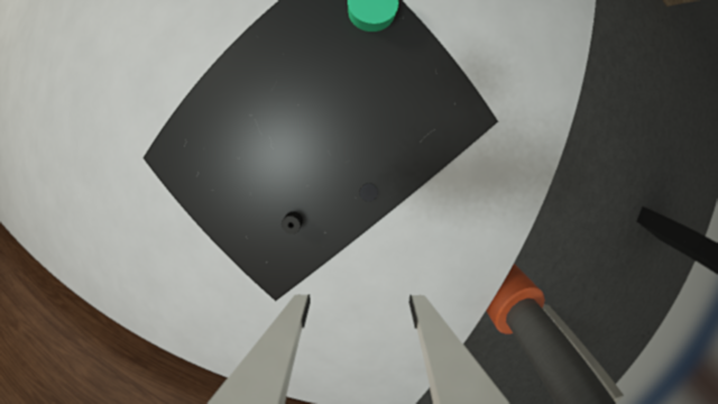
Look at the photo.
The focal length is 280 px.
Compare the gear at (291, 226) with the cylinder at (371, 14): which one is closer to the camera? Pretty sure it's the cylinder.
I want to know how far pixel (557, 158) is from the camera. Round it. 12 in or so.
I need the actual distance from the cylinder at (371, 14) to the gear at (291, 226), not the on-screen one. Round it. Straight line: 10 in.
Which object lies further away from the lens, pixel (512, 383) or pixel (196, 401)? Pixel (512, 383) is more distant.
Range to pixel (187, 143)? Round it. Somewhere near 12 in.
